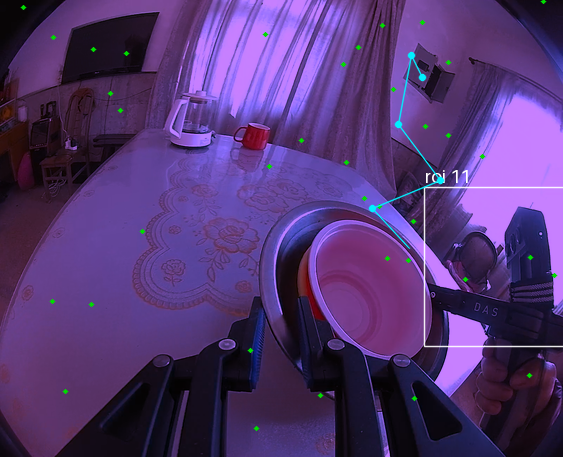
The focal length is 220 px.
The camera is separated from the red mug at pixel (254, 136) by 67.2 centimeters.
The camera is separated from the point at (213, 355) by 6.8 centimeters.
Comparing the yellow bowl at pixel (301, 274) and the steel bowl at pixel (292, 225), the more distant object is the steel bowl.
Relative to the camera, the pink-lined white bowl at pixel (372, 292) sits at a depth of 17.6 centimeters.
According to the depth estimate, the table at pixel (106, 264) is 21.7 centimeters from the camera.
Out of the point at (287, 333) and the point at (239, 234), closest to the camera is the point at (287, 333).
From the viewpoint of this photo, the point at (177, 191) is 38.7 centimeters away.
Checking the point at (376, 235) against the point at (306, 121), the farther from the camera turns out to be the point at (306, 121).
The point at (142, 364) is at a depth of 15.6 centimeters.
